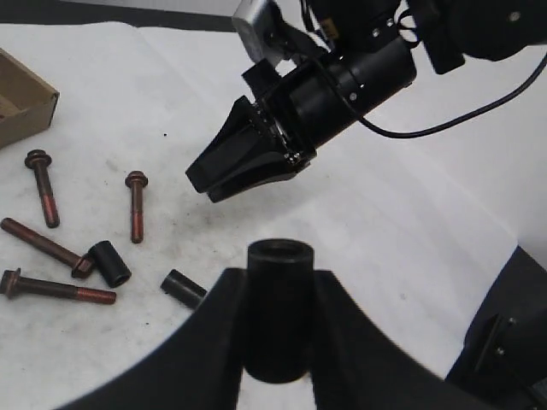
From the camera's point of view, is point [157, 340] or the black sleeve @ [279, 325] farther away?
Point [157, 340] sits farther back.

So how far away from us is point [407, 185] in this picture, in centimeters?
Roughly 64.3 centimeters.

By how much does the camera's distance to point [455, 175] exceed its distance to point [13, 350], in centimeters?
Approximately 48.1 centimeters.

